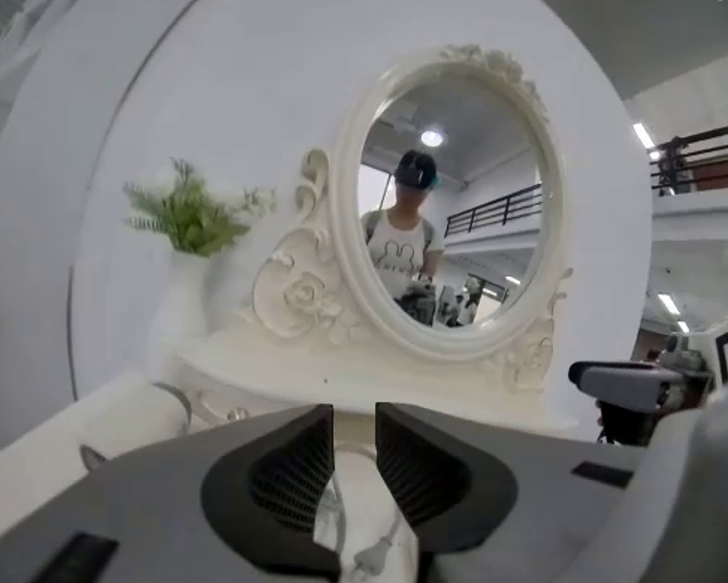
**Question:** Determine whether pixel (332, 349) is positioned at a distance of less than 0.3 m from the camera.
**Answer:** no

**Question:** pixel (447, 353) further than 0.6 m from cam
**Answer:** no

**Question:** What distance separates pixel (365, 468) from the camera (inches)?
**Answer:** about 10.4 in

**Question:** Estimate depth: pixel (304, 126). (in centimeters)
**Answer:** about 34.0 cm

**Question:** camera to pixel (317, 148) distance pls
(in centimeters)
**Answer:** about 32.1 cm

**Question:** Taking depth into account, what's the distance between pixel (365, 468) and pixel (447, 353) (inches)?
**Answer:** about 9.5 in

